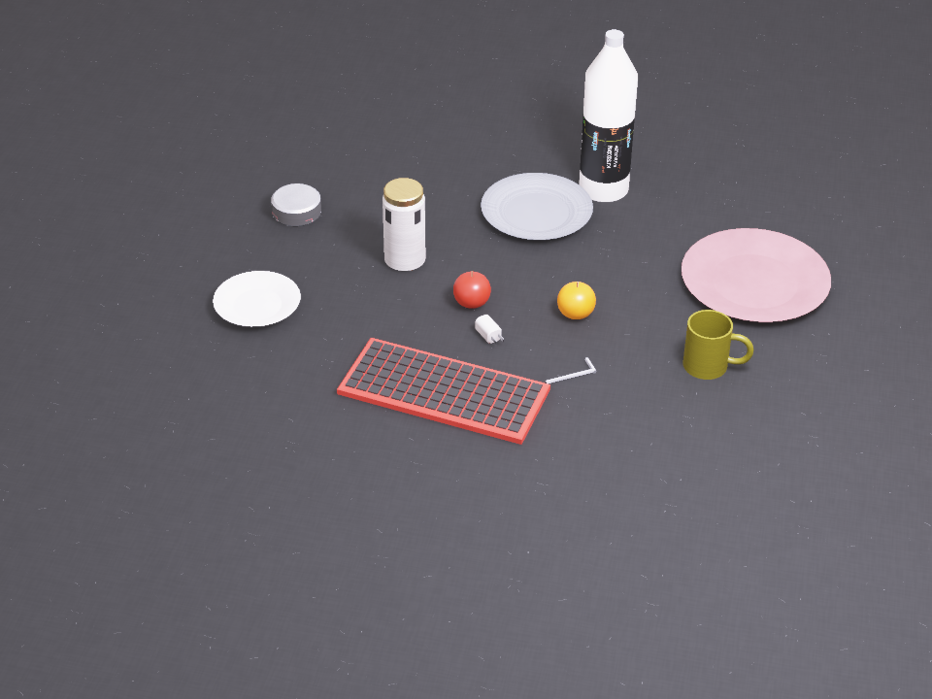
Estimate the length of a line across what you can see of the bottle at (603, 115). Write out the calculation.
Physical size ≈ 8.5 cm
Edge pixels: (583, 114), (634, 117)
Size in the image = √((634 - 583)² + (117 - 114)²) = 51 px
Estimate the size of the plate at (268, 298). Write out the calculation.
Physical size ≈ 13.8 cm
Edge pixels: (214, 298), (299, 298)
Size in the image = 299 - 214 = 85 px
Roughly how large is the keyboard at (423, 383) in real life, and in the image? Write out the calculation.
Physical size ≈ 29.9 cm
Edge pixels: (353, 365), (536, 414)
Size in the image = √((536 - 353)² + (414 - 365)²) = 189 px
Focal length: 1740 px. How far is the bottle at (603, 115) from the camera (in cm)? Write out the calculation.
Distance from the camera = focal length × physical size / size in the image = 1740 × 8.5 / 51 = 290.0 cm
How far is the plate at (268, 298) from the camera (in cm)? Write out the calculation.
Distance from the camera = focal length × physical size / size in the image = 1740 × 13.8 / 85 = 282.5 cm
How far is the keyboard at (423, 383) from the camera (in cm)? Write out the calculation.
Distance from the camera = focal length × physical size / size in the image = 1740 × 29.9 / 189 = 275.3 cm
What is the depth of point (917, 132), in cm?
321.5
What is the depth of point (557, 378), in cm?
269.6
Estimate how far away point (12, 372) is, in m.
2.708
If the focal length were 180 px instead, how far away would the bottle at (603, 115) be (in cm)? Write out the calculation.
Distance from the camera = focal length × physical size / size in the image = 180 × 8.5 / 51 = 30.0 cm
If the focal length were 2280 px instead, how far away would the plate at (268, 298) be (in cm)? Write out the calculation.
Distance from the camera = focal length × physical size / size in the image = 2280 × 13.8 / 85 = 370.2 cm
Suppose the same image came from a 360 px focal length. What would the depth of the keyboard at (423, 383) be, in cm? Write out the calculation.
Distance from the camera = focal length × physical size / size in the image = 360 × 29.9 / 189 = 57.0 cm
